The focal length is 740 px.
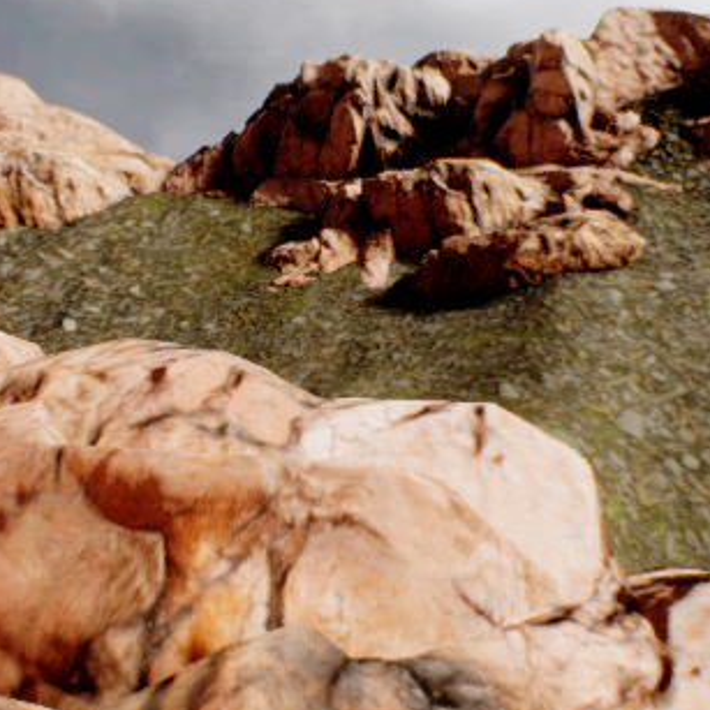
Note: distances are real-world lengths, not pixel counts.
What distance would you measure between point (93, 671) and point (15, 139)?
201 ft

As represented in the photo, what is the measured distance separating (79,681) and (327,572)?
293 cm

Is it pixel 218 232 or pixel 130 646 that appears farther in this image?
pixel 218 232

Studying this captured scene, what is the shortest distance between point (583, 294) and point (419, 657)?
30.2 metres

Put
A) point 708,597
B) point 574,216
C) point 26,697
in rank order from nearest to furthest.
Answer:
point 26,697
point 708,597
point 574,216

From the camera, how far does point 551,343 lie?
110 feet

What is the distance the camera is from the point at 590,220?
39.7 m

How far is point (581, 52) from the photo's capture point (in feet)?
176

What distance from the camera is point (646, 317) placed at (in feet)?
119

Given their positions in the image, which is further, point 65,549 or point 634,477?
point 634,477

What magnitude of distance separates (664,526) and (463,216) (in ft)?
79.8

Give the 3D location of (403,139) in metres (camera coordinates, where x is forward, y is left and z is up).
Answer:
(57.91, -3.39, 16.63)

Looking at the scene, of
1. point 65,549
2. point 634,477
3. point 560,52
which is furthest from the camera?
point 560,52

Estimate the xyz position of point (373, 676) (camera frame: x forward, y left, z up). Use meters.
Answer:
(8.54, -0.15, -3.62)

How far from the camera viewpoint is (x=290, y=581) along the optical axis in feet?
27.7

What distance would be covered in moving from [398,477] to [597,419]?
74.1 ft

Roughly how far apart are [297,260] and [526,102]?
20.3 meters

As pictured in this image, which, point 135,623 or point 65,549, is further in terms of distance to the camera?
point 65,549

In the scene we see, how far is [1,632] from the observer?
758cm

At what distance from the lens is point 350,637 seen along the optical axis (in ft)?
28.7

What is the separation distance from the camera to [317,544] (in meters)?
8.61

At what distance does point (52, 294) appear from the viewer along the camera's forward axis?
145ft

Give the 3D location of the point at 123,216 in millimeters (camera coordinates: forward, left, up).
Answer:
(53645, 17589, 10478)
